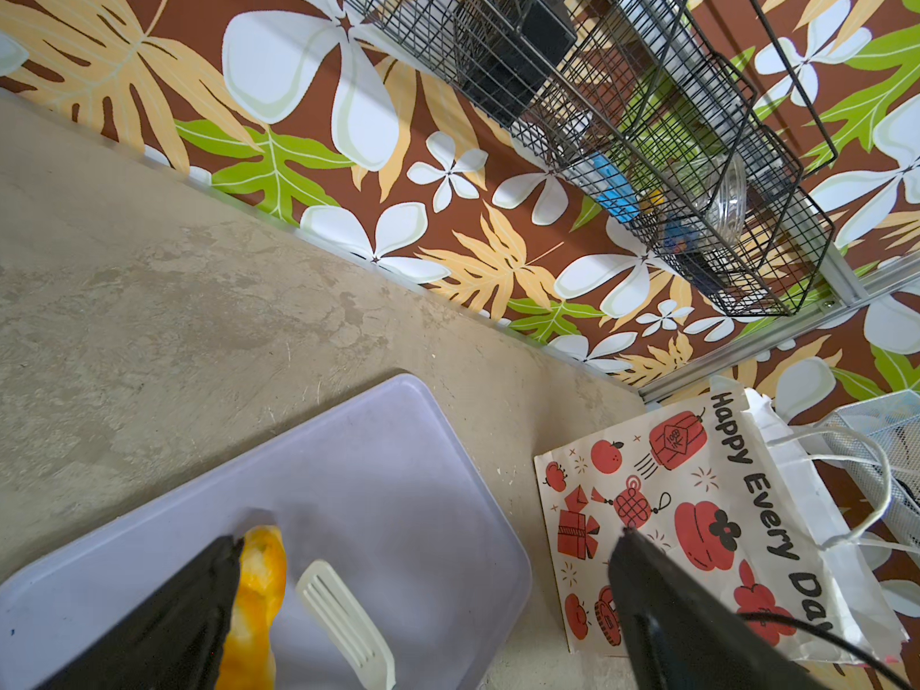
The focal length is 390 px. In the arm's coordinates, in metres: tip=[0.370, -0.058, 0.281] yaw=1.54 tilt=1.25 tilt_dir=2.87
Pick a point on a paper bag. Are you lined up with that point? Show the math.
Paper bag: at (677, 472)
Spot straight below the gripper: (208, 639)
Gap right in the picture: about 0.353 m
Gap up in the picture: about 0.131 m
Picture right, in the arm's axes = (cos(yaw), sin(yaw)) = (cos(1.54), sin(1.54)) = (0.031, 1.000)
Picture up, in the arm's axes = (-sin(yaw), cos(yaw)) = (-1.000, 0.031)
Move = gap right * picture right + gap up * picture up = 0.353 * (0.031, 1.000) + 0.131 * (-1.000, 0.031) = (-0.120, 0.357) m
Target = tip + move = (0.370, -0.058) + (-0.120, 0.357) = (0.250, 0.299) m
Distance to move = sqrt((-0.120)^2 + 0.357^2) = 0.377 m
Lined up (within 0.02 m)? 0.377 >= 0.02, so no
